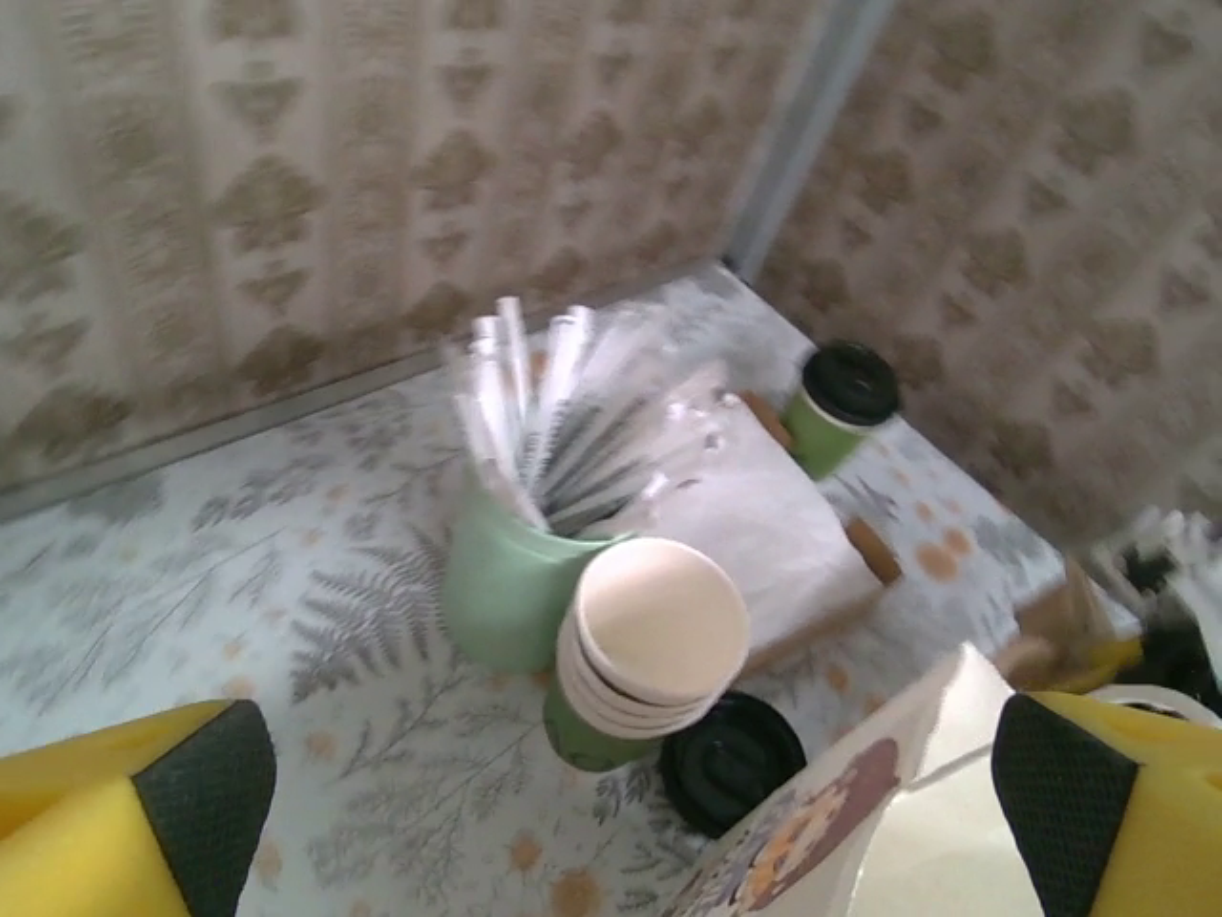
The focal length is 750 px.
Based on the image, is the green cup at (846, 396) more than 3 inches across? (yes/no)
yes
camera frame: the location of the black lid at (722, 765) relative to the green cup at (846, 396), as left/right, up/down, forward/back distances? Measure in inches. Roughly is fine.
left 5 inches, down 10 inches, back 5 inches
